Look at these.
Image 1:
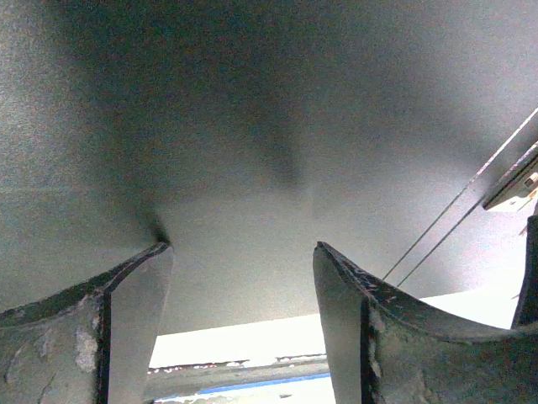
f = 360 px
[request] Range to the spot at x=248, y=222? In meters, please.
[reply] 0.151
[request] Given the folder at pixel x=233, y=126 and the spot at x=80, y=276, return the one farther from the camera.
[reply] spot at x=80, y=276
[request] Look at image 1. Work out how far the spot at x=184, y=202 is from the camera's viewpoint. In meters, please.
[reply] 0.131
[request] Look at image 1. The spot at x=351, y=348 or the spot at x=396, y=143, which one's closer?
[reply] spot at x=351, y=348
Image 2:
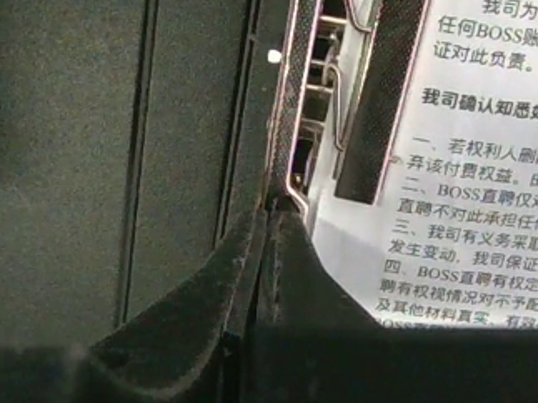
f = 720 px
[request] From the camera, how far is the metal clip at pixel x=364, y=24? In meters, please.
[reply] 0.136
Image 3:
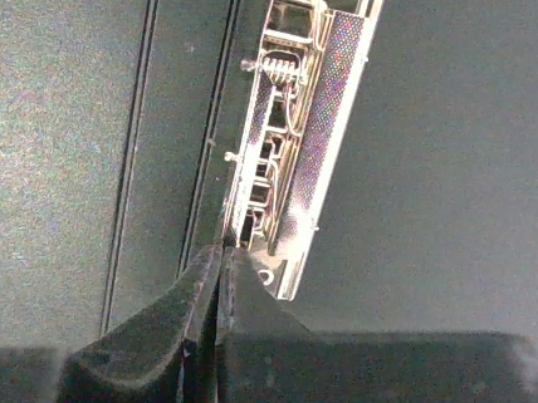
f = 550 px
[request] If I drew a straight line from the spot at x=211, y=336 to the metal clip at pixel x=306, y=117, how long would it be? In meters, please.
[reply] 0.071
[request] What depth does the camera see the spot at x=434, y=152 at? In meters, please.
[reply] 0.157
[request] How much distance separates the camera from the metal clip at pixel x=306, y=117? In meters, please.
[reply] 0.142
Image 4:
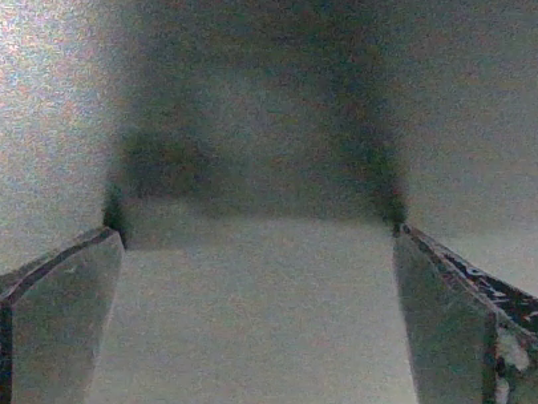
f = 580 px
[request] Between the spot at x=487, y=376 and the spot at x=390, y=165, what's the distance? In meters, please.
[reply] 0.059
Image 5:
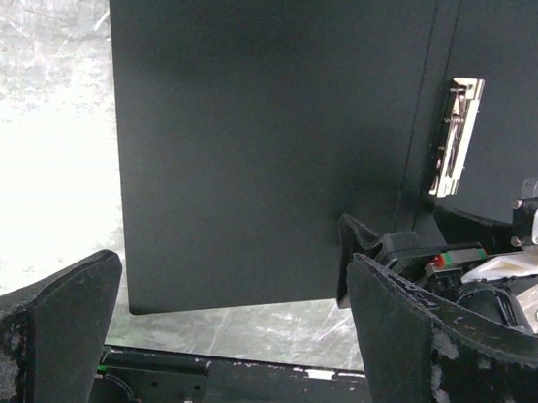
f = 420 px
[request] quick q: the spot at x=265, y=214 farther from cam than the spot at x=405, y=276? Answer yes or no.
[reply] yes
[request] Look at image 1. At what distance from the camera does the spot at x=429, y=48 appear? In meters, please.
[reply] 0.110
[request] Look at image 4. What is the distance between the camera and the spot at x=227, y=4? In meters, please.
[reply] 0.107
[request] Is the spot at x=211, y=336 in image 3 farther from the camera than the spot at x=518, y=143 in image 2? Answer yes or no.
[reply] no
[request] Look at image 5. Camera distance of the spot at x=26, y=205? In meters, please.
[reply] 0.298
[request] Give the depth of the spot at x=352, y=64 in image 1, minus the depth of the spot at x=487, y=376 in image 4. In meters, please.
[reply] 0.022
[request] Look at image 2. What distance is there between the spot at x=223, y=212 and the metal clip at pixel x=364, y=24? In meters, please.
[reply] 0.052
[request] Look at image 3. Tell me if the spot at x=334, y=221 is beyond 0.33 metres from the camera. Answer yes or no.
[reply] no
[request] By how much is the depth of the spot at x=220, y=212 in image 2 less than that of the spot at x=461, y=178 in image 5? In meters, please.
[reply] 0.221
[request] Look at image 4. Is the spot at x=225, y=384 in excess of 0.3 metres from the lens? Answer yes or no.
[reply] no
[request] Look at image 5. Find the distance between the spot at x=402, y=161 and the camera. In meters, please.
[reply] 0.364
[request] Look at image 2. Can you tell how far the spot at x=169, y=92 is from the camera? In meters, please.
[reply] 0.148
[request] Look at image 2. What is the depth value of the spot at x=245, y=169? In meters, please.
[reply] 0.156
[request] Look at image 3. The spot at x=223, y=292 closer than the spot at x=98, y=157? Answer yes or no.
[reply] yes
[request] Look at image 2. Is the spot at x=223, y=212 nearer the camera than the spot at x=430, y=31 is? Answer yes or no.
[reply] no
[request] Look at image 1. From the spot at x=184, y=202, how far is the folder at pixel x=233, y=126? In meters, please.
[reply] 0.036
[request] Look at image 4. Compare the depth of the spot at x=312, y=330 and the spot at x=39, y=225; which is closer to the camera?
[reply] spot at x=39, y=225
